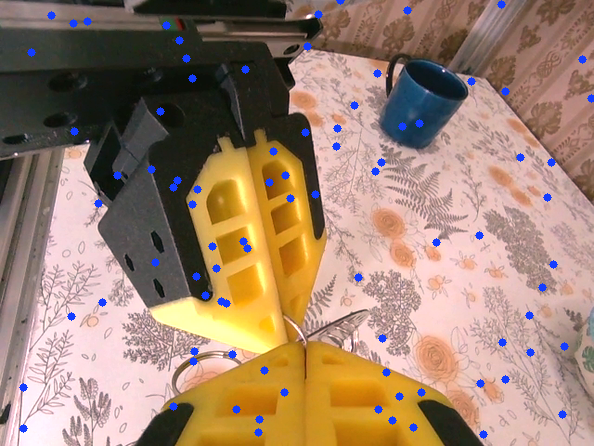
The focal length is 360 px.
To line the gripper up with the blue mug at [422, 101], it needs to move one hundred fifty-two millimetres to the right.
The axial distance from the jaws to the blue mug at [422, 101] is three hundred ninety-one millimetres.
